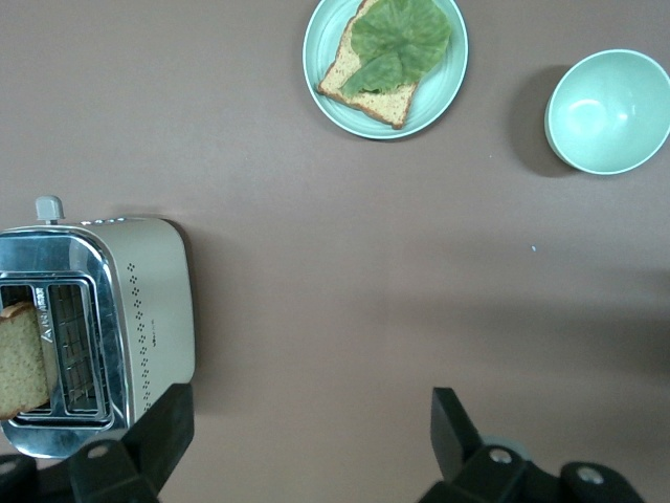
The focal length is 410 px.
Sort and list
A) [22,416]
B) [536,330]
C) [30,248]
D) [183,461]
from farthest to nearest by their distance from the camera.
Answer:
[183,461], [536,330], [22,416], [30,248]

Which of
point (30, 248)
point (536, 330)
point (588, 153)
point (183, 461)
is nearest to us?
point (30, 248)

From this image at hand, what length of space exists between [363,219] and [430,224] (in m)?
0.089

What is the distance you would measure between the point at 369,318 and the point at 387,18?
0.376 metres

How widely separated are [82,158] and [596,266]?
71.1 centimetres

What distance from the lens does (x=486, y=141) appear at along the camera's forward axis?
516 mm

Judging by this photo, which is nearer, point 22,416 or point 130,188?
point 22,416

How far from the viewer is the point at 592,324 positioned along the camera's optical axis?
1.774ft

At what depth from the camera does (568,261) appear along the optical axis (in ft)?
1.741

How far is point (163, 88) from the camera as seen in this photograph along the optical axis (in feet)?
1.760

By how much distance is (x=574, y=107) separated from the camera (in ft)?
1.616

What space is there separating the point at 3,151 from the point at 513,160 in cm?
69.7

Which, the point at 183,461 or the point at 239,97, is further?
the point at 183,461

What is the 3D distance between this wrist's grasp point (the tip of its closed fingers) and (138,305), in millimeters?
337

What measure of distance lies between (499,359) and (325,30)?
0.490 m

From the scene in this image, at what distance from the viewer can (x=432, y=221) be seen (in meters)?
0.537

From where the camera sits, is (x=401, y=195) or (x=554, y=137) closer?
(x=554, y=137)

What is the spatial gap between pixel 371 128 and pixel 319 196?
0.360ft

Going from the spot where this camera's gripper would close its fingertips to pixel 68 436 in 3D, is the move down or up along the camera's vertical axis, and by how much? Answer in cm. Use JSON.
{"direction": "down", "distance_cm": 13.0}

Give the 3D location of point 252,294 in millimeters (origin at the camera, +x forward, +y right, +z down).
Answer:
(571, -120, 55)

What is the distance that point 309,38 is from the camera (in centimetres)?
49.6

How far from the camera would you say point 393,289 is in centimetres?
55.5

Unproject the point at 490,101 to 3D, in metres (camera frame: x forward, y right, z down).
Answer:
(0.508, 0.192, -0.195)

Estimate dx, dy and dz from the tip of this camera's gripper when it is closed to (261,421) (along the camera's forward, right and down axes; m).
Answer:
(0.436, -0.104, 0.184)

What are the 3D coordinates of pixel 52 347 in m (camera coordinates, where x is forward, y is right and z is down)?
(0.414, -0.294, 0.094)

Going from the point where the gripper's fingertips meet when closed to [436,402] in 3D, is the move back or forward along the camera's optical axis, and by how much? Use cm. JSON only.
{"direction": "back", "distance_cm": 2.1}

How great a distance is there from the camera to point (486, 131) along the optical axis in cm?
51.4
